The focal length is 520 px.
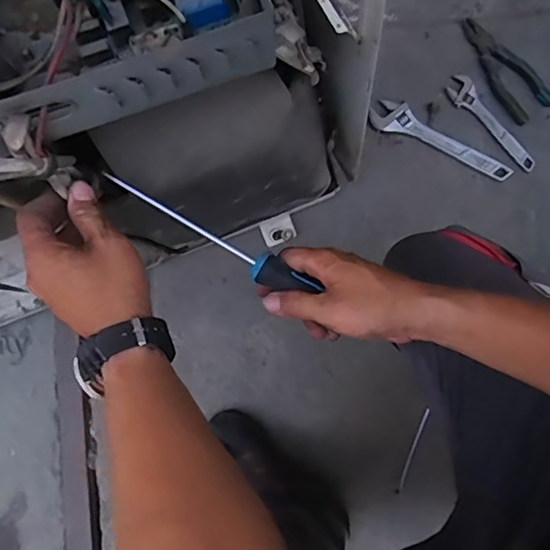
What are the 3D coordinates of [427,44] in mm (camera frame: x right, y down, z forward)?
(258, -387, 845)

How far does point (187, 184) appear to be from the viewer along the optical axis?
0.54 m

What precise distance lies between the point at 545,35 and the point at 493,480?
718mm

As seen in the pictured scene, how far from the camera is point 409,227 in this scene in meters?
0.82

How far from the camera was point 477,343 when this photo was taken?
387 millimetres

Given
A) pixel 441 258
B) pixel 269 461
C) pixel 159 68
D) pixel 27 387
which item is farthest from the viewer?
pixel 27 387

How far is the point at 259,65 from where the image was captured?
0.38 m

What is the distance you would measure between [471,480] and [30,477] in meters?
0.69

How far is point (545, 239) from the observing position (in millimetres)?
785

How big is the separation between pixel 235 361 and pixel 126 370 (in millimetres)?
471

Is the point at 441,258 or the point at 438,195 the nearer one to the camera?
the point at 441,258

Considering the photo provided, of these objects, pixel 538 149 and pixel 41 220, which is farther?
pixel 538 149

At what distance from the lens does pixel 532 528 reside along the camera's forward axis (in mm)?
424

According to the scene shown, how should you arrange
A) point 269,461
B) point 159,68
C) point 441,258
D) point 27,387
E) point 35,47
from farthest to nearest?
point 27,387
point 269,461
point 441,258
point 35,47
point 159,68

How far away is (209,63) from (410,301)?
0.22m

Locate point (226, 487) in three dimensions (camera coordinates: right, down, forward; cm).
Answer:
(-2.8, 13.1, 33.0)

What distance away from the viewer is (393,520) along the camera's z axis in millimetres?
751

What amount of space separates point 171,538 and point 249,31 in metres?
0.31

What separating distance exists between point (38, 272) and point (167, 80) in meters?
0.17

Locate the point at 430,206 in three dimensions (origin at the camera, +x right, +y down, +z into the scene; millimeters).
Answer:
(254, -112, 823)

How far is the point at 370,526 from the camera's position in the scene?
0.76 m

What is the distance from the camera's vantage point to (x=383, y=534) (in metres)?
0.75

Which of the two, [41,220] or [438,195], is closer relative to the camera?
[41,220]
